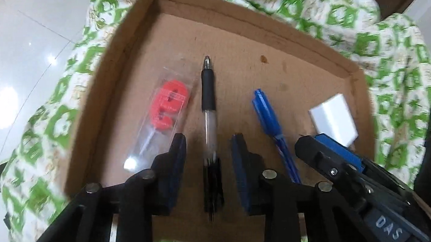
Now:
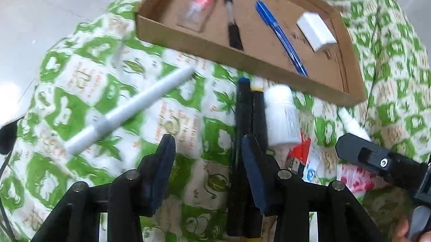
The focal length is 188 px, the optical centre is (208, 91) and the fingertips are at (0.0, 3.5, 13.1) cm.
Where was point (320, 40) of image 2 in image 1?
[336, 136]
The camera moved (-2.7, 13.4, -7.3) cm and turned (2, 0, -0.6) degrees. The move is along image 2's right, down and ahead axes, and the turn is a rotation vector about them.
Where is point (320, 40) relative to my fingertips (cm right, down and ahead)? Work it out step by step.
Match in image 1: (336, 136)
Lens distortion: too large to triangulate
Estimated depth ≈ 22.6 cm
Right of the camera ≈ 15.7 cm
Down from the camera ≈ -7.2 cm
Offset = (right, down, depth) − fingertips = (15.7, -7.2, 22.6) − (0.0, 3.5, 13.1) = (15.7, -10.7, 9.5) cm
Between the fingers? no
